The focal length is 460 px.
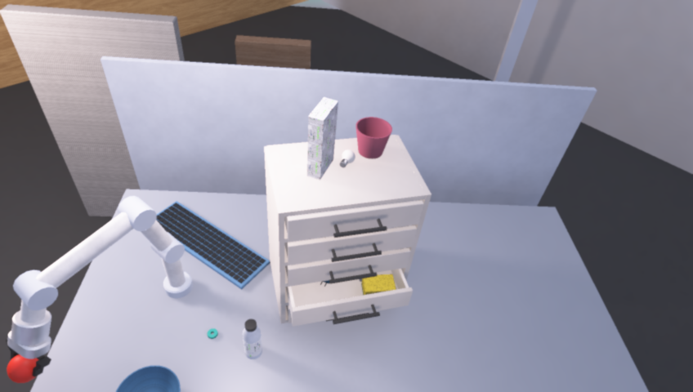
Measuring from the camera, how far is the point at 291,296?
119.4 cm

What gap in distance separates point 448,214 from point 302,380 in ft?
2.680

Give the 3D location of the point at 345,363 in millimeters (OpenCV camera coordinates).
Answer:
(-3, 456, 1242)

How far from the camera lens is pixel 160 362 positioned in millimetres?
1202

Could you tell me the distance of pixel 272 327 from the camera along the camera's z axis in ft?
4.277

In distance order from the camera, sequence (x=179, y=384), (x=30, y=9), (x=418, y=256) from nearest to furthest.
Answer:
(x=179, y=384), (x=418, y=256), (x=30, y=9)

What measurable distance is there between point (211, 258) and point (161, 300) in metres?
0.190

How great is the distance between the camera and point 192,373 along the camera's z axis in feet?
3.896

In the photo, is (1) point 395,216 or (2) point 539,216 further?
(2) point 539,216

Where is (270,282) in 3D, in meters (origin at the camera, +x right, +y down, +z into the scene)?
(-0.234, 0.267, 1.414)

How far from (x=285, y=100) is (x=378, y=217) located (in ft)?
2.202

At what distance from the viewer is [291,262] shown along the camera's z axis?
43.82 inches

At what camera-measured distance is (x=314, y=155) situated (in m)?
1.047

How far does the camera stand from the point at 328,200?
1.044m

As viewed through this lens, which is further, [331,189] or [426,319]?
[426,319]

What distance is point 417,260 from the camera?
1.524 metres

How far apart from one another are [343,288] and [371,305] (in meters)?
0.110
